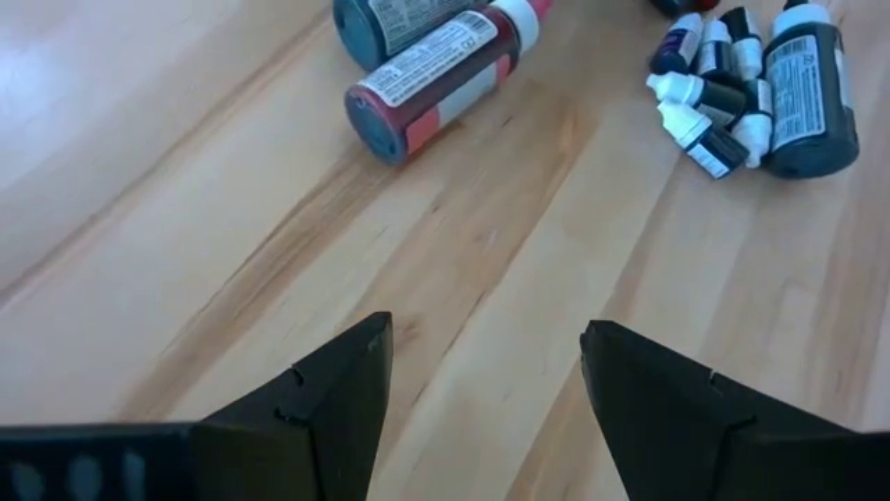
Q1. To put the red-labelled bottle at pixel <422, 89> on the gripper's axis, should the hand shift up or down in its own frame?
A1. Up.

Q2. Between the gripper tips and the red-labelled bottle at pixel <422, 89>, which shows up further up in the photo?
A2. The red-labelled bottle at pixel <422, 89>.

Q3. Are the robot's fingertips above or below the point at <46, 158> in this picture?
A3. Below.

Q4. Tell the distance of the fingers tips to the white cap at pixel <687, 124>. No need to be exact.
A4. Approximately 178 millimeters.

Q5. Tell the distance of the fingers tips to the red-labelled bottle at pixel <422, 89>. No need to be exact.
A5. Approximately 107 millimeters.

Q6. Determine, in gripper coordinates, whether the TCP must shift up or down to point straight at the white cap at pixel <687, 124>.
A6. Up.

